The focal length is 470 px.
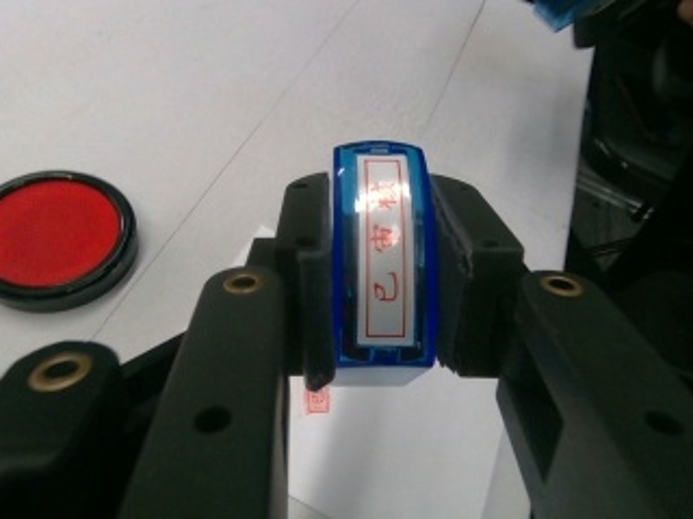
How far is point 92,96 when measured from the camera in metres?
0.264

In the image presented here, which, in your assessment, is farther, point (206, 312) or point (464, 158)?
point (464, 158)

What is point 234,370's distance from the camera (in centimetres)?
6.1

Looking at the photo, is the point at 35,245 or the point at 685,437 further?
the point at 35,245

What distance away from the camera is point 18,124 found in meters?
0.244

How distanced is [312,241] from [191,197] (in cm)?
17.5

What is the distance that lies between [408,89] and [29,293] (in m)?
0.259

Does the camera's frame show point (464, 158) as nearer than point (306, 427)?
No

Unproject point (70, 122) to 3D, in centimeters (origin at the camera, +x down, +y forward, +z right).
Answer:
(-7.4, 25.2, -14.9)

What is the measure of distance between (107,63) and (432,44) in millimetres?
233

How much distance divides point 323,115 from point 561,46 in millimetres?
250

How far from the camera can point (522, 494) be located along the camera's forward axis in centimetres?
20.2

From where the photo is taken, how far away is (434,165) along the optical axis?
0.297 metres

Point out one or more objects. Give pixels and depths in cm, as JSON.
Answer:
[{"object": "blue stamp", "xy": [384, 264], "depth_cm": 9.9}]

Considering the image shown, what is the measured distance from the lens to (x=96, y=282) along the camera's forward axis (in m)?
0.198

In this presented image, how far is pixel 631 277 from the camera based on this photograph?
433 mm

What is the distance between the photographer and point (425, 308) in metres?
0.100

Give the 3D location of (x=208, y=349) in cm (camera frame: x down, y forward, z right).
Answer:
(1.2, 6.4, -1.9)
